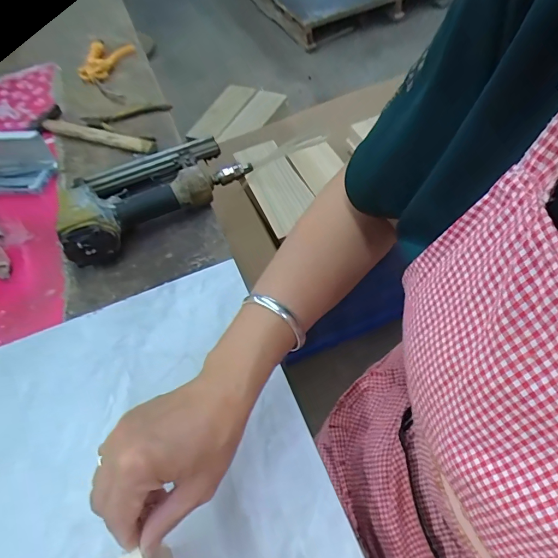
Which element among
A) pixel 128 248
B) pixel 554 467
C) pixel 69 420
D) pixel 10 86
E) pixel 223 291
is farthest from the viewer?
pixel 10 86

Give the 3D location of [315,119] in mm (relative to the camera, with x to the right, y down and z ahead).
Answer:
(95, -412, 1033)

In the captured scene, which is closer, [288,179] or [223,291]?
[223,291]

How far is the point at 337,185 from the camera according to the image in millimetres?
348

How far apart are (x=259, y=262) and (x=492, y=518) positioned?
0.704 meters

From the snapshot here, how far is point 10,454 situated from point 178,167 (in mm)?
395

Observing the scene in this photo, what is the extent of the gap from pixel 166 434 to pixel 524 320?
214mm

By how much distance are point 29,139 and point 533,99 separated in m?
0.658

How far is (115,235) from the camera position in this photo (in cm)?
48.7

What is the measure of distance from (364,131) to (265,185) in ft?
0.990

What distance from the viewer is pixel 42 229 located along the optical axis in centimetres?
57.5

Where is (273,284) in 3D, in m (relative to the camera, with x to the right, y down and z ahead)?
(-0.004, 0.005, 0.336)

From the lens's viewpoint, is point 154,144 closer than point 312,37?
Yes

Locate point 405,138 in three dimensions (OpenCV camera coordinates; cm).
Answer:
(7.8, -8.7, 24.7)

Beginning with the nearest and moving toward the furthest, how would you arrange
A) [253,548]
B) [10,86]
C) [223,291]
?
[253,548]
[223,291]
[10,86]

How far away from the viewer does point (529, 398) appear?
0.151 m

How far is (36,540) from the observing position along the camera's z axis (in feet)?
1.088

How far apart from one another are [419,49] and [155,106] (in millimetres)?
1859

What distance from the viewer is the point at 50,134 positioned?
0.680 m

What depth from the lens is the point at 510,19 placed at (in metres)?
0.176

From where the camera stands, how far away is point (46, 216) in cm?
58.7

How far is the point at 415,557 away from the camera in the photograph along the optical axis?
0.329m

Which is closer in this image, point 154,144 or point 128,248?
point 128,248
